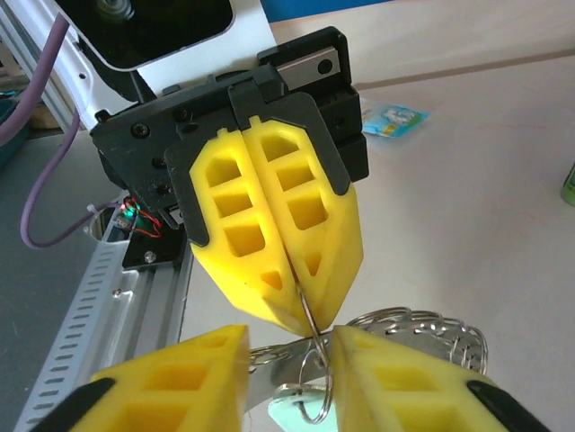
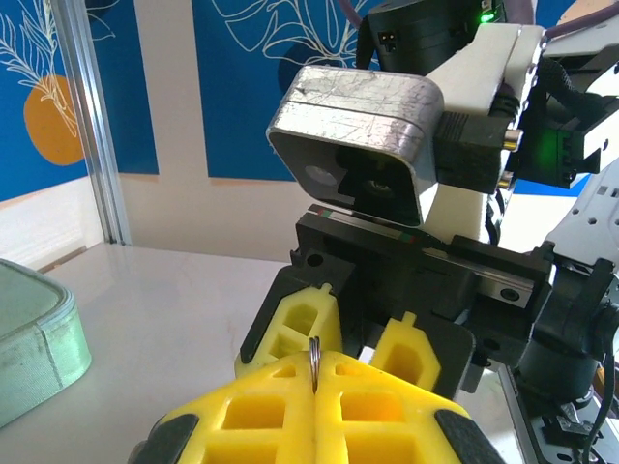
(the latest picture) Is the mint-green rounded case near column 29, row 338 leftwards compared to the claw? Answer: Yes.
